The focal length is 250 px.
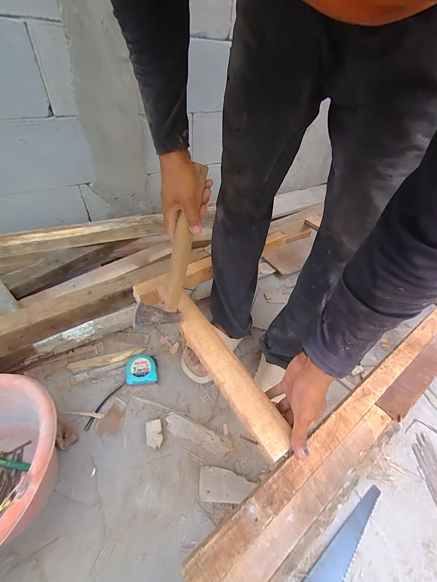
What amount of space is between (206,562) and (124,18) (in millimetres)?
658

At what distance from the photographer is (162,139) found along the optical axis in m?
0.37

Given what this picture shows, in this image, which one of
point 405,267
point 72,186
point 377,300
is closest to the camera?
point 405,267

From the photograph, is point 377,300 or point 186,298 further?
point 186,298

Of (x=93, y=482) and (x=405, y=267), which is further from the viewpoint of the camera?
(x=93, y=482)

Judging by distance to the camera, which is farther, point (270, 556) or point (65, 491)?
point (65, 491)

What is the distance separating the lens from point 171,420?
24.17 inches

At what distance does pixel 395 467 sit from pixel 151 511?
56.0 centimetres

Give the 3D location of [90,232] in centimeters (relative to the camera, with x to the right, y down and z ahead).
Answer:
(-40.6, -18.6, 80.9)

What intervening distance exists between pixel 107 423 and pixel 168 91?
67.4 centimetres

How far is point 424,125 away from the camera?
12.74 inches

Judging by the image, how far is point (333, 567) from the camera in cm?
47.5

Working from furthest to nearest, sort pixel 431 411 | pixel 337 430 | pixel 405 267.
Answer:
pixel 431 411 > pixel 337 430 > pixel 405 267

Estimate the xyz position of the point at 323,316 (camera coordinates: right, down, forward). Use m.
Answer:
(0.151, 0.037, 0.367)

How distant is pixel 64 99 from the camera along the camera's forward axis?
0.71m

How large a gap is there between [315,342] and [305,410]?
0.10 m

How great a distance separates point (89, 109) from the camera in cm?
74.9

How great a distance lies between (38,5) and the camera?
0.58 metres

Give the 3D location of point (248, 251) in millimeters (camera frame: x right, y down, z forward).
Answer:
(71, -93, 604)

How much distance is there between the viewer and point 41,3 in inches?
22.94

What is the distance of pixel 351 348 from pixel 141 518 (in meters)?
0.53

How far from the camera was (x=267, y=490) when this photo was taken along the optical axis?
35.6 cm

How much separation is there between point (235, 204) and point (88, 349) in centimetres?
56.7
